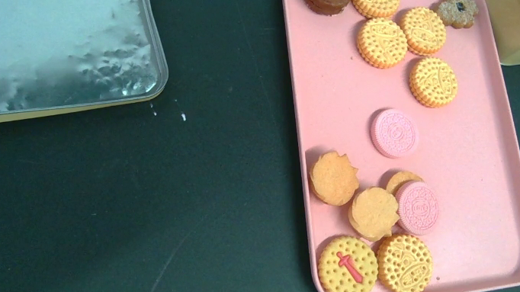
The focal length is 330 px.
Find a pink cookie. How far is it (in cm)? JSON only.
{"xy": [395, 135], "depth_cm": 28.5}
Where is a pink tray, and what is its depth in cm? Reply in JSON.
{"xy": [483, 243], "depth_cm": 29.5}
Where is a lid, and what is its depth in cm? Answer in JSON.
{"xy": [53, 51], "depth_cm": 23.0}
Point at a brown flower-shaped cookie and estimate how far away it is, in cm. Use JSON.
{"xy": [457, 9], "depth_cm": 32.8}
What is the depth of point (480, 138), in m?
0.315
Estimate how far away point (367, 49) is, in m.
0.289
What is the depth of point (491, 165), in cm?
31.3
